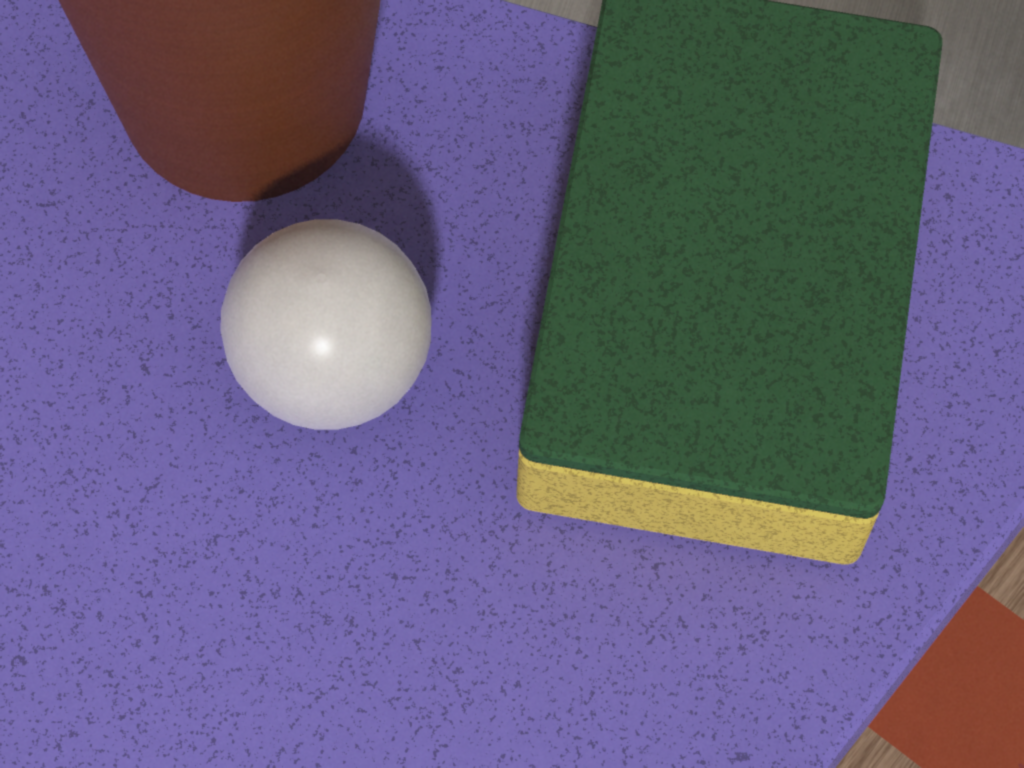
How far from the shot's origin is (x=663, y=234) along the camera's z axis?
1.651 feet

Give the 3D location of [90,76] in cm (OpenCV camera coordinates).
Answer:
(-9.3, -6.8, 55.5)

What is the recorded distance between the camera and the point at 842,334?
0.49m

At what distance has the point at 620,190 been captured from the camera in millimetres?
507

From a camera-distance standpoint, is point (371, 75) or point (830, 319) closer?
point (830, 319)

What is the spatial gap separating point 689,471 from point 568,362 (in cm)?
3.3

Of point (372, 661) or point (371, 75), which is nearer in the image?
point (372, 661)

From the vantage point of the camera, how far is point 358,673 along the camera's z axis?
1.646ft

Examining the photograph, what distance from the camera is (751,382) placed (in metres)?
0.49

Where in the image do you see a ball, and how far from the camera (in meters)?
(326, 324), 0.487 meters

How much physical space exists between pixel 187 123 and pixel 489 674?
12.6 cm

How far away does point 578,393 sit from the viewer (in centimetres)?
48.9

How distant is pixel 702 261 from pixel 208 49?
0.11 m

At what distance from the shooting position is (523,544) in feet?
1.68

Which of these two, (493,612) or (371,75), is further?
(371,75)

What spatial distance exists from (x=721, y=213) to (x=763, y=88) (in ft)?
0.10

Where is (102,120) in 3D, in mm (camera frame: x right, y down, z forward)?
(-90, -58, 550)

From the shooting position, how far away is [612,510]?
505 millimetres
